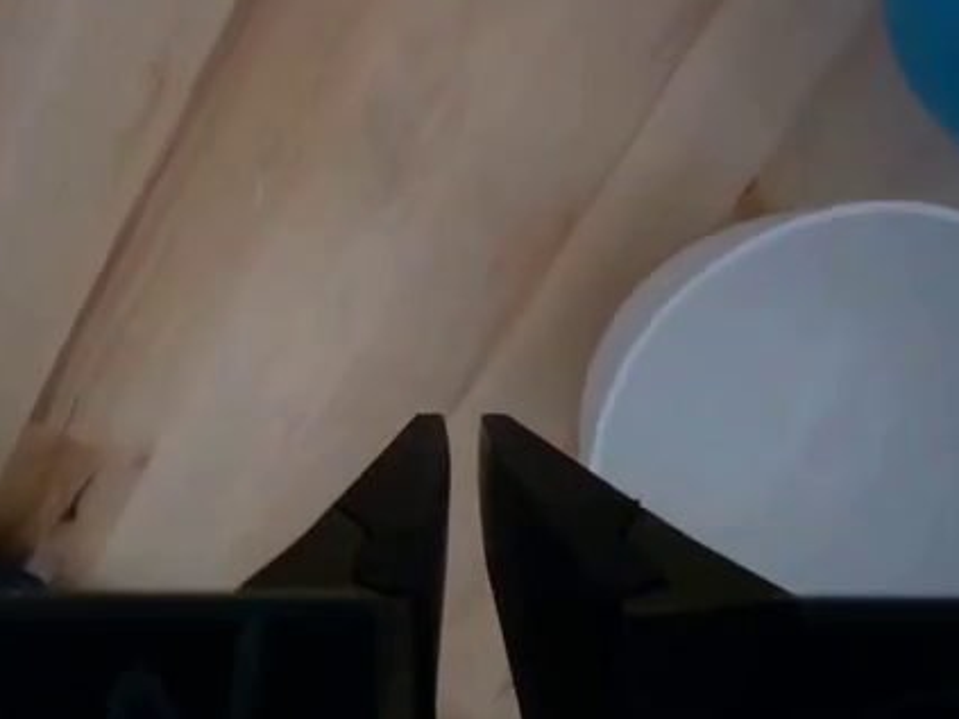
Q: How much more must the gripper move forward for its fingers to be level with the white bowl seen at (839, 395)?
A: About 16.5 cm.
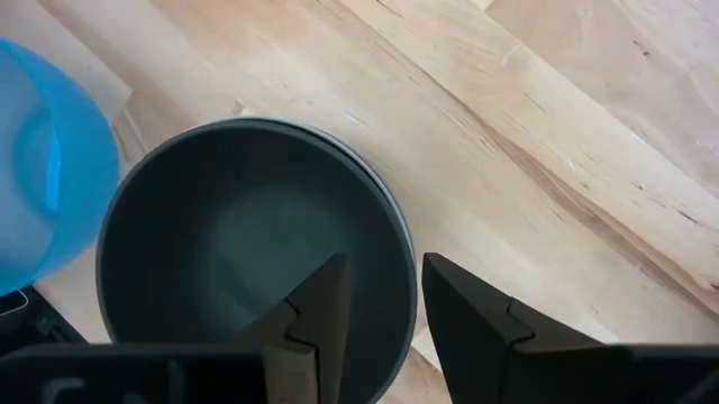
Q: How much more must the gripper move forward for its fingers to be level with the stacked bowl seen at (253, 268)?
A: About 9.0 cm.
